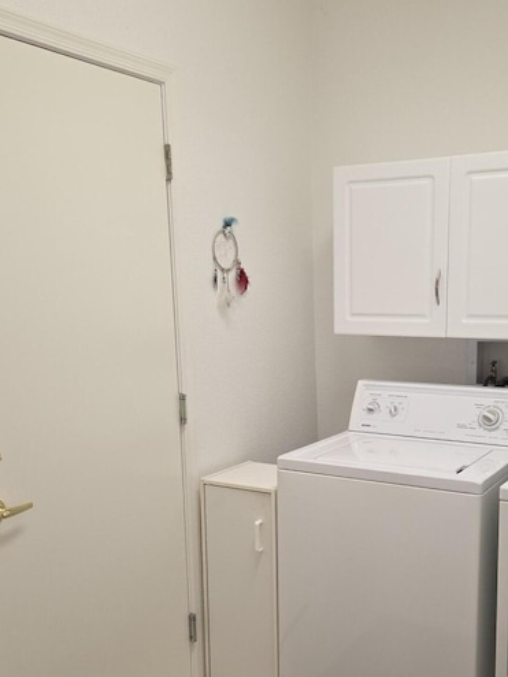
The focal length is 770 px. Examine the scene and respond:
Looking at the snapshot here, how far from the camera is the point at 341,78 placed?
326 cm

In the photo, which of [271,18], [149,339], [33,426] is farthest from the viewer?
[271,18]

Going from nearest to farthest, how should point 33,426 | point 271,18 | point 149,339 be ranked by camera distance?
point 33,426, point 149,339, point 271,18

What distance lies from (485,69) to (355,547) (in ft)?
5.97

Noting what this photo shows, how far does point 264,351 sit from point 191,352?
46cm

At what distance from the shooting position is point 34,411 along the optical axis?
2.12 metres

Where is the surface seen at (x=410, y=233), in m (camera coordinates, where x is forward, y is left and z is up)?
(2.71, -0.55, 0.36)

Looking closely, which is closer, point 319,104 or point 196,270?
point 196,270

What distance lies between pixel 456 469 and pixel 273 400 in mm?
1012

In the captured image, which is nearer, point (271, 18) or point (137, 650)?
point (137, 650)

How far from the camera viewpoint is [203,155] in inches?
108

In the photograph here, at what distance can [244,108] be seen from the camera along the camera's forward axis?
2954 mm

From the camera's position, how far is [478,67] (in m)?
2.92

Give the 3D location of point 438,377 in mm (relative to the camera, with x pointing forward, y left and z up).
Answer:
(3049, -742, -157)

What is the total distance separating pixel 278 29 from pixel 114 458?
182 centimetres

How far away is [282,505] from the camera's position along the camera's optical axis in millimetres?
2470

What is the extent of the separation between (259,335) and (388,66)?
117cm

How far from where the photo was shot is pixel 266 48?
121 inches

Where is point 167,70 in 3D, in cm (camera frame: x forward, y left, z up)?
(257, 26, 83)

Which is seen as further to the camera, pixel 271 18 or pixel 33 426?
pixel 271 18

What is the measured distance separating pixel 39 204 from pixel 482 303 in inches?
56.1

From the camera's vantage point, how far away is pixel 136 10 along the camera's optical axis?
247cm

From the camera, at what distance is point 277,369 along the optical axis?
3.13 metres
